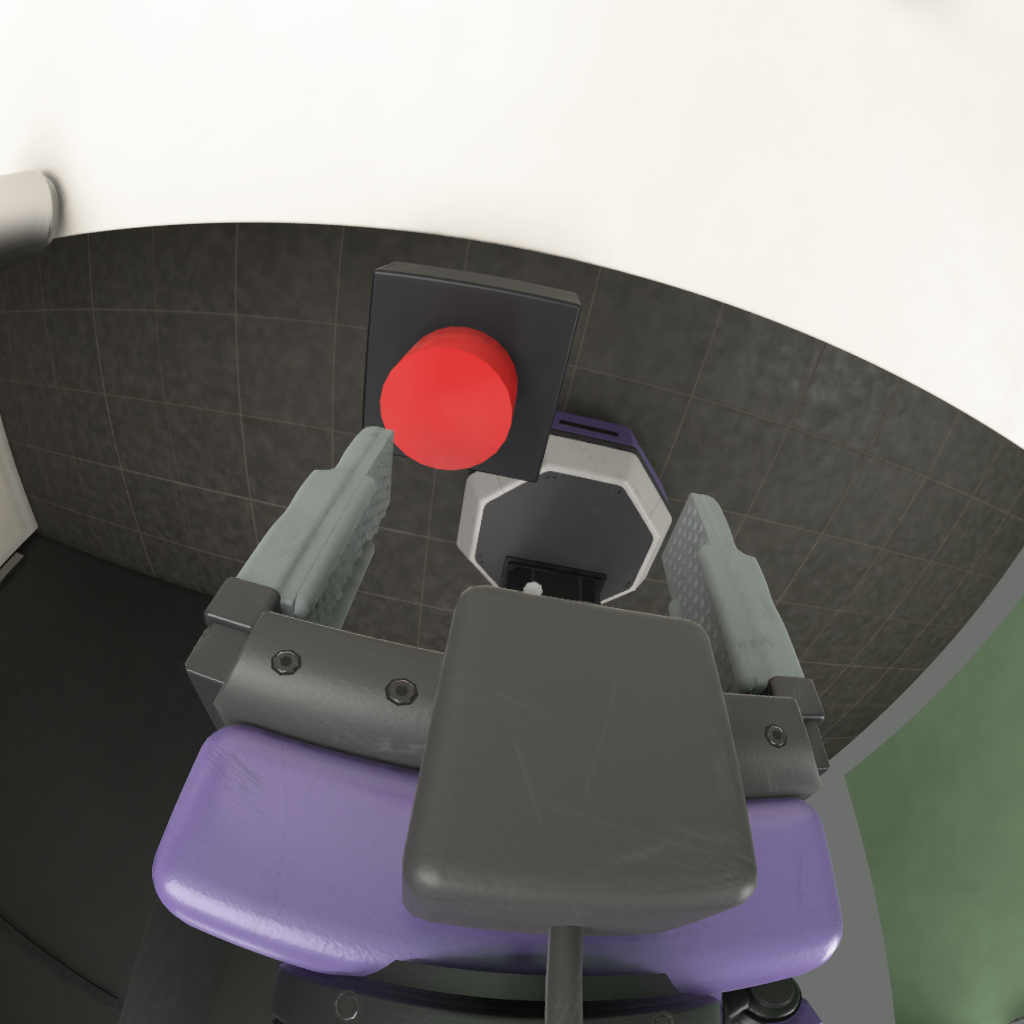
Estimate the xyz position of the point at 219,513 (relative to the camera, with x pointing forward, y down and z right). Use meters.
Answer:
(1.487, 0.005, -0.999)

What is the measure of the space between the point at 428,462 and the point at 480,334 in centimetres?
5.7

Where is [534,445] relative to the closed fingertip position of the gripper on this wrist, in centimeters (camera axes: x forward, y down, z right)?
(7.2, -2.6, 0.2)

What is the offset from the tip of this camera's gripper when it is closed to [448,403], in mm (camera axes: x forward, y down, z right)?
(26, -36, -32)

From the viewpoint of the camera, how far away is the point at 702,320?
103.9 cm

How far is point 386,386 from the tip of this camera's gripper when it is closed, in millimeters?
75

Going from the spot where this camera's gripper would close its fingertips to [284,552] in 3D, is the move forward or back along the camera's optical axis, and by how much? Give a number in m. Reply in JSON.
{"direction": "back", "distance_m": 0.063}

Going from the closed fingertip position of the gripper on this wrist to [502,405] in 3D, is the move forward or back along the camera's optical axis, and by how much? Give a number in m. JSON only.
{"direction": "forward", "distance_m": 0.025}

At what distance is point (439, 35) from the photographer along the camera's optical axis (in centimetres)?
14.6

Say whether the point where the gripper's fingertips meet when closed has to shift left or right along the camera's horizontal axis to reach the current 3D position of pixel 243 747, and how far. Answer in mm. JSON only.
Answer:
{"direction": "left", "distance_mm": 43}

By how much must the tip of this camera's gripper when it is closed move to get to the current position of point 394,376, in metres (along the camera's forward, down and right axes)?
(0.021, -0.046, -0.053)

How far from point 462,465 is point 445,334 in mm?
53

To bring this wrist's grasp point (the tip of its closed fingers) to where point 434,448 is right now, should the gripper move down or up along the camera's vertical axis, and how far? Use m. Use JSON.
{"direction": "up", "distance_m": 0.021}

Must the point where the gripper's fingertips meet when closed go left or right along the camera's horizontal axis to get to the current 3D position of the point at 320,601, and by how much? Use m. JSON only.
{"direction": "left", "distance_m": 0.050}

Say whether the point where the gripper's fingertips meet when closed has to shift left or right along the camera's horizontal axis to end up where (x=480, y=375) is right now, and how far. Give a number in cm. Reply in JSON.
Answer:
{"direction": "left", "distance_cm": 2.0}

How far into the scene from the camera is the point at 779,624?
106 mm

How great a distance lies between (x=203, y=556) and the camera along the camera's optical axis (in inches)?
63.65

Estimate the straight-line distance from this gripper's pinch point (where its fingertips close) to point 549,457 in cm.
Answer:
87.4

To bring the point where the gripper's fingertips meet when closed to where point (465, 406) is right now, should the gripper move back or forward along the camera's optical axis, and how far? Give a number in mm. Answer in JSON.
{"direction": "forward", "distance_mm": 26}

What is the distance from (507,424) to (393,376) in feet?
0.16
